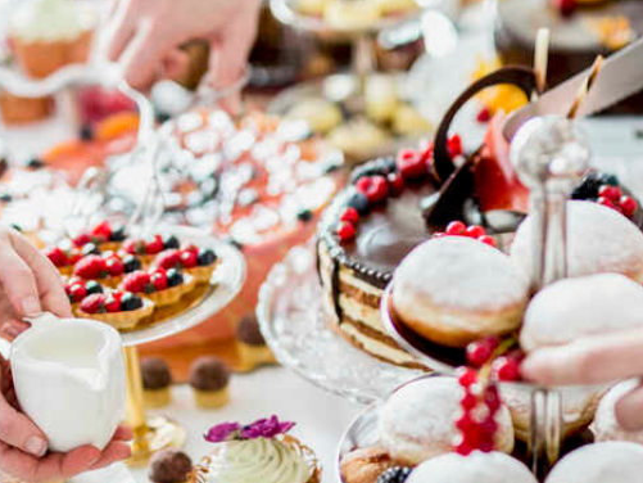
1. How far should the jaws open to grab the white cream pitcher at (x=71, y=380)? I need it in centimeters.
7 centimeters
2. Please estimate how far the white cream pitcher at (x=71, y=380) lies from the chocolate cake at (x=591, y=25). I need it in centimeters.
73 centimeters
3. Looking at this photo, is the white cream pitcher at (x=71, y=380) or the chocolate cake at (x=591, y=25) farther from where the picture was taken?
the chocolate cake
